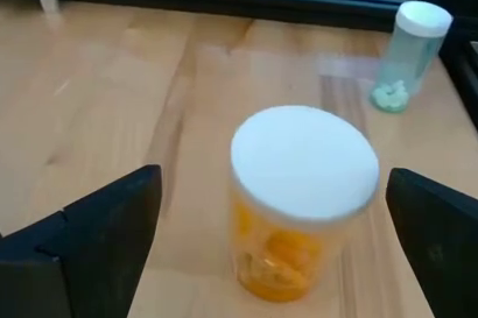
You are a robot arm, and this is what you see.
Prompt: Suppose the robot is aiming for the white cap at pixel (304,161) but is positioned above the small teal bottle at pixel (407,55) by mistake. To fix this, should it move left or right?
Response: Left

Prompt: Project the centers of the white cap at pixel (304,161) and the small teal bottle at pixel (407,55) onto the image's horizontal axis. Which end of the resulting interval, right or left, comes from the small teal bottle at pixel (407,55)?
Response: Right

